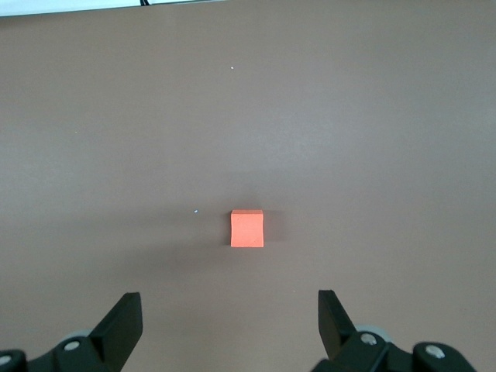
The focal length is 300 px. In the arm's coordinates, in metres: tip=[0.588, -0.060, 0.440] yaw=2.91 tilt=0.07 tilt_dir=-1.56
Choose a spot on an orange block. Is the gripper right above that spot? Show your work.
Orange block: at (246, 221)
Spot straight below the gripper: (246, 206)
Error right in the picture ≈ 0.002 m
Error up in the picture ≈ -0.020 m
Picture right, in the arm's axes = (cos(yaw), sin(yaw)) = (cos(2.91), sin(2.91)) = (-0.973, 0.230)
Picture up, in the arm's axes = (-sin(yaw), cos(yaw)) = (-0.230, -0.973)
Move = error right * picture right + error up * picture up = 0.002 * (-0.973, 0.230) + (-0.020) * (-0.230, -0.973) = (0.003, 0.020) m
Target = tip + move = (0.588, -0.060) + (0.003, 0.020) = (0.591, -0.040) m
Distance to move = sqrt(0.003^2 + 0.020^2) = 0.02022 m
Lined up (within 0.02 m)? 0.02022 >= 0.02, so no
